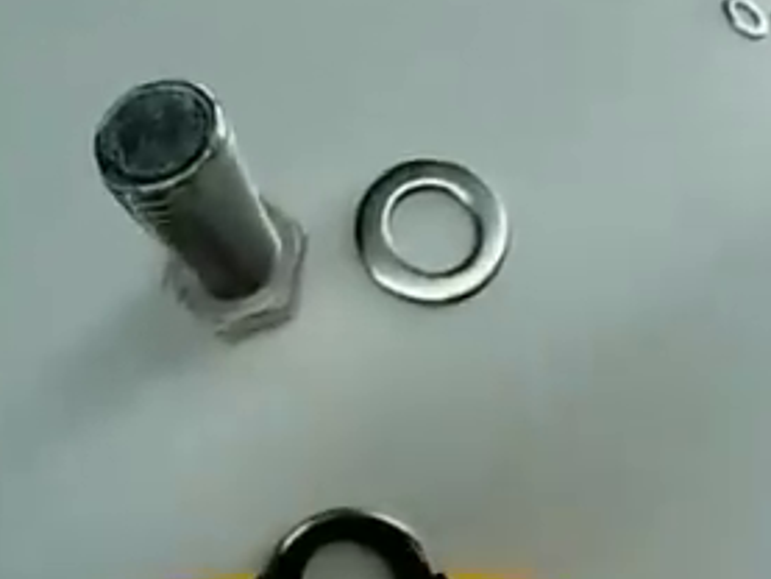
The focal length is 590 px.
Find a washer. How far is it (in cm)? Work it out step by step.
Position in the image: (418, 285)
Edge pixels: (357, 232), (507, 232)
Span in the image = 507 − 357 = 150 px
Physical span ≈ 3.7 cm
Depth = focal length × physical span ÷ span in the image = 590 × 3.7 ÷ 150 = 14.6 cm
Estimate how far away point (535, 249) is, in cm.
14.2
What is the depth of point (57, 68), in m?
0.157
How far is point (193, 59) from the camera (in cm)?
15.5
